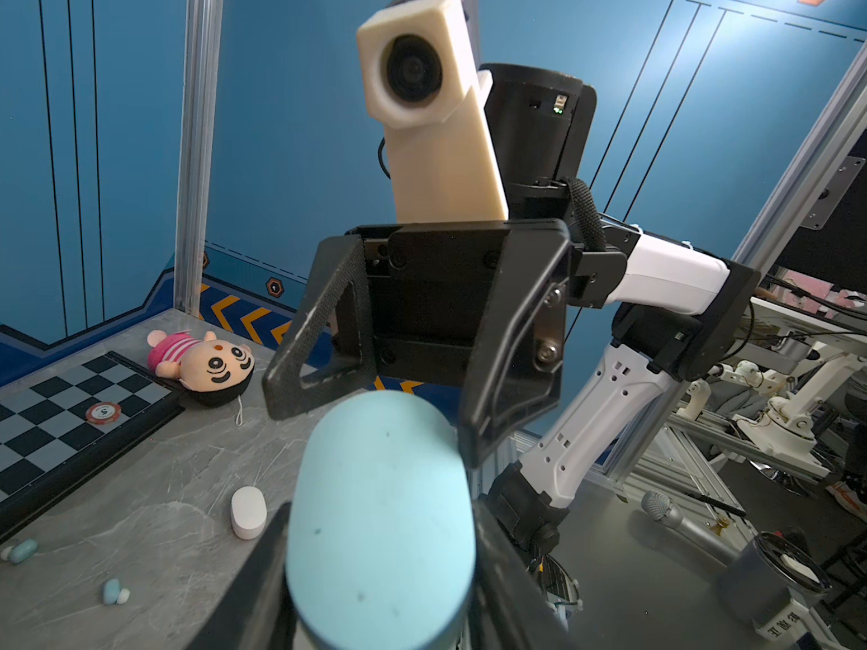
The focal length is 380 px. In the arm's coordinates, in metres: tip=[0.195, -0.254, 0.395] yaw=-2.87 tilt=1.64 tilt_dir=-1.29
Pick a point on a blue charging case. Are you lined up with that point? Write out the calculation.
Blue charging case: at (382, 537)
Where the gripper would land, going straight down: (378, 524)
Error right in the picture: about -0.003 m
Error up in the picture: about -0.014 m
Picture right, in the arm's axes = (cos(yaw), sin(yaw)) = (cos(-2.87), sin(-2.87)) = (-0.963, -0.268)
Picture up, in the arm's axes = (-sin(yaw), cos(yaw)) = (0.268, -0.963)
Move = error right * picture right + error up * picture up = -0.003 * (-0.963, -0.268) + (-0.014) * (0.268, -0.963) = (-0.001, 0.014) m
New position = tip + move = (0.195, -0.254) + (-0.001, 0.014) = (0.194, -0.240) m
Distance to move = sqrt((-0.001)^2 + 0.014^2) = 0.014 m
Lined up (within 0.02 m)? 0.014 < 0.02, so yes
